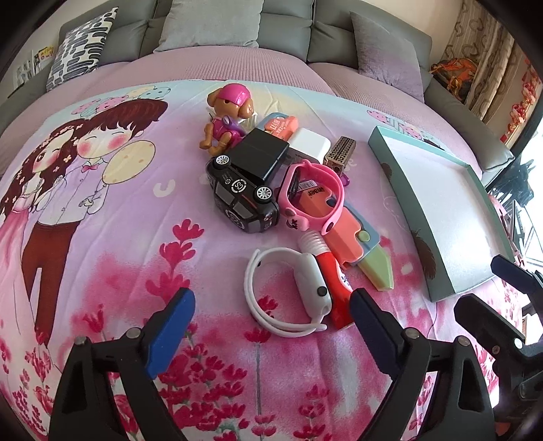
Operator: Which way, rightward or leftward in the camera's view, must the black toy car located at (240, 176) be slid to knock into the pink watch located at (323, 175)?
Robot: Rightward
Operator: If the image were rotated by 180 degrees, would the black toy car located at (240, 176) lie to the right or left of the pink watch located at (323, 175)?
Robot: Right
